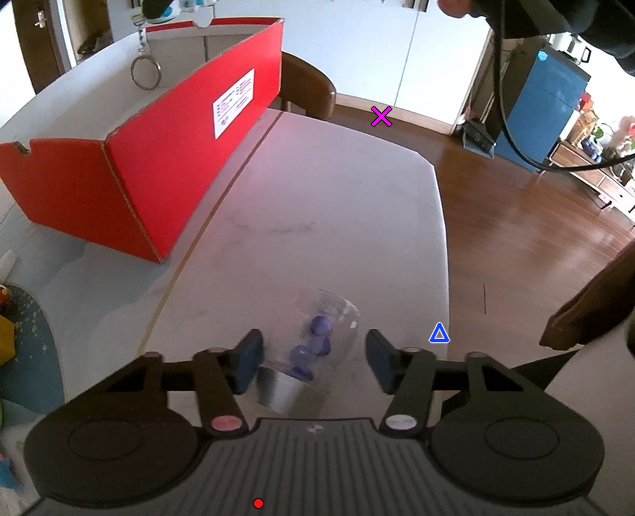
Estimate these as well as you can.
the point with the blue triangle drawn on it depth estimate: 7.3 inches
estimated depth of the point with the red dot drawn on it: 1.5 inches
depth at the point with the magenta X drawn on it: 68.4 inches
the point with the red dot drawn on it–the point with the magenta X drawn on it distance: 80.1 inches
